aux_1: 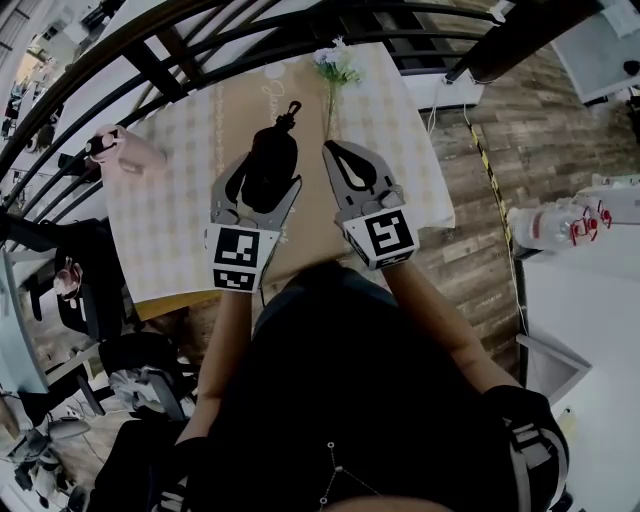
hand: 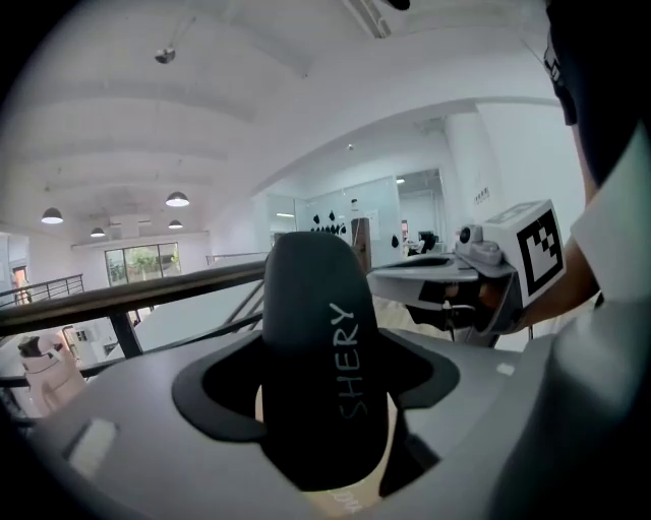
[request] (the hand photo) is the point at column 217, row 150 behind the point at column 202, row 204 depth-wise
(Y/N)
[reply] N.
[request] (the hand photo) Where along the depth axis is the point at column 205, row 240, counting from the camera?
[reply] Around 5.75 metres.
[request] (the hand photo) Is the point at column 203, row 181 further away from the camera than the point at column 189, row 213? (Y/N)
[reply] N.
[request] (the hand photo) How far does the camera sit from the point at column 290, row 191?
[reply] Around 3.94 metres.
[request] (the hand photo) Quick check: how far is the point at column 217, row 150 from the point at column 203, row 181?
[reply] Around 1.46 metres.
